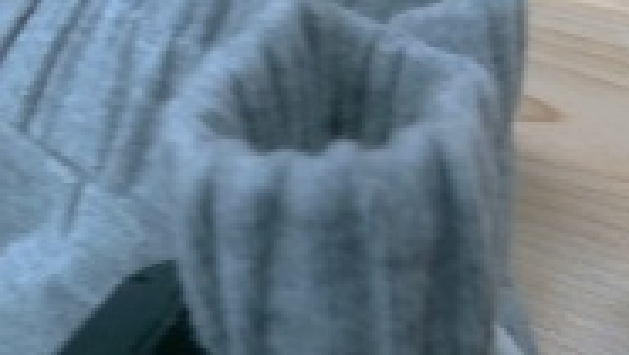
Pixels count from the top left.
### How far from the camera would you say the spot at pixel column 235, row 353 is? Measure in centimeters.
6.6

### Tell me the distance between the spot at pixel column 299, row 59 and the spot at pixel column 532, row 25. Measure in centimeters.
6.7

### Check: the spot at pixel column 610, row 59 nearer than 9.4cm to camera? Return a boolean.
false

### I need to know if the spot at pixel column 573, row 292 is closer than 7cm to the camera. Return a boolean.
false

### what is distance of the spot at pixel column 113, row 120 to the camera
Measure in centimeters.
12.0

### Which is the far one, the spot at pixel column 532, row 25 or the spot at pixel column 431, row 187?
spot at pixel column 532, row 25

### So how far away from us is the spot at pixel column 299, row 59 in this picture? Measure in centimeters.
9.0

